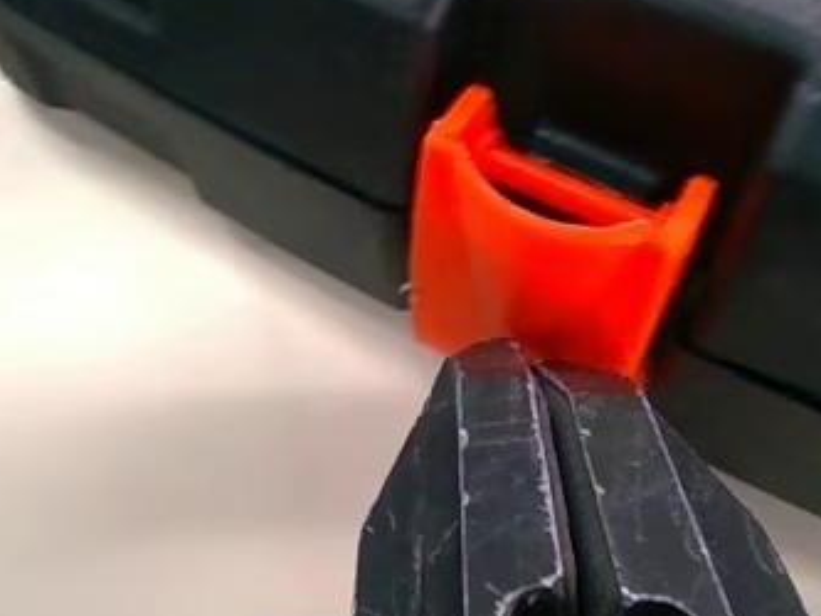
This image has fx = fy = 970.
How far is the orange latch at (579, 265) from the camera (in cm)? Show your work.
Real span ≈ 3.0 cm
Opposite edges: (412, 199), (670, 302)
Span in pixels = √((670 - 412)² + (302 - 199)²) = 278 px
Depth = focal length · real span / span in pixels = 970 · 3.0 / 278 = 10.5 cm
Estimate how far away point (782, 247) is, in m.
0.098
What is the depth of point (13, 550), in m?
0.127
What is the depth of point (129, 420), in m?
0.139
